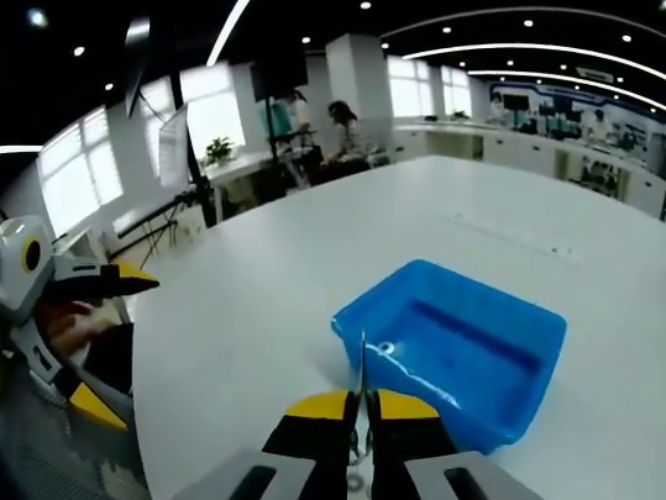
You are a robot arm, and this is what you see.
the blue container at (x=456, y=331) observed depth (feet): 0.7
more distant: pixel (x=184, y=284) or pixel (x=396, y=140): pixel (x=396, y=140)
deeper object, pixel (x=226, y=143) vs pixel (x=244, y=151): pixel (x=244, y=151)
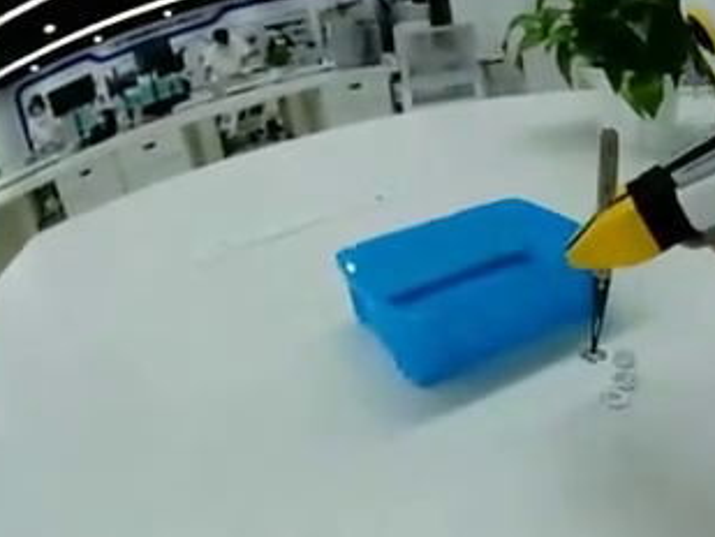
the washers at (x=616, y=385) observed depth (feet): 0.8
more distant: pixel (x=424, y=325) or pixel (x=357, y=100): pixel (x=357, y=100)
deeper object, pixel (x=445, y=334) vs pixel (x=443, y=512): pixel (x=445, y=334)
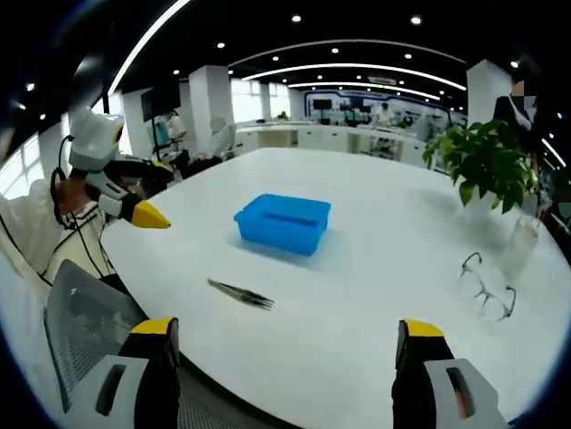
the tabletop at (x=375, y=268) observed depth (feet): 1.0
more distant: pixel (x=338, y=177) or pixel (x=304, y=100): pixel (x=304, y=100)
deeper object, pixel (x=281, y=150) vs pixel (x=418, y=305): pixel (x=281, y=150)
